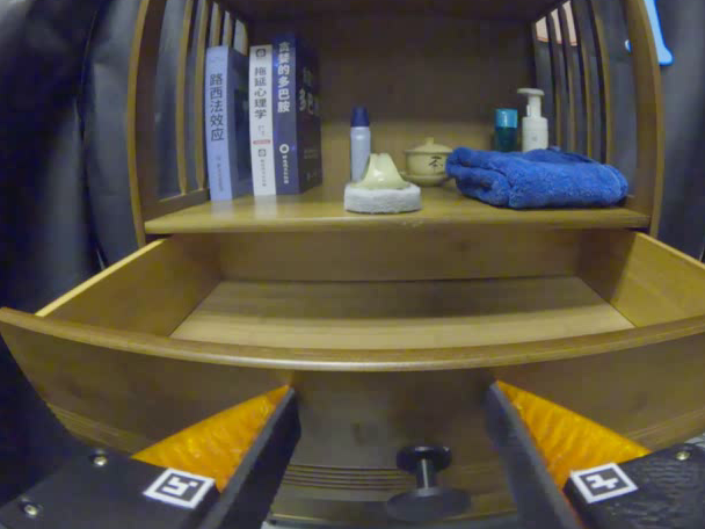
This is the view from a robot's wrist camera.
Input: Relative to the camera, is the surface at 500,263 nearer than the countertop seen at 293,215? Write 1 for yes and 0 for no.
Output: 0
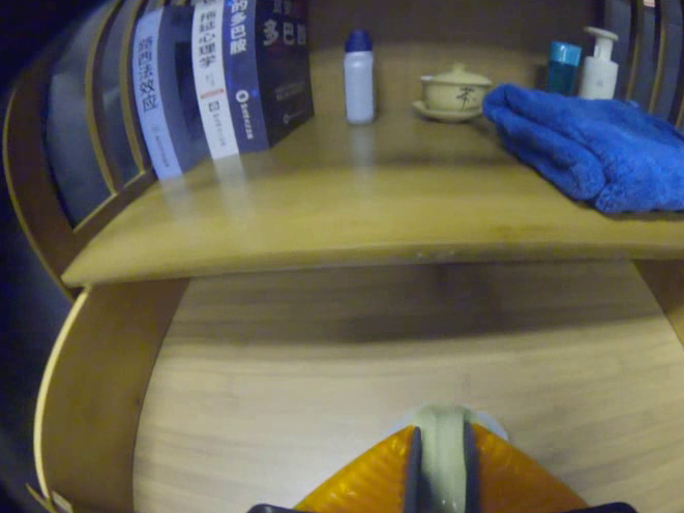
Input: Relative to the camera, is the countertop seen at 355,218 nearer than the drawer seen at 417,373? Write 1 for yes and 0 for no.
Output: 1
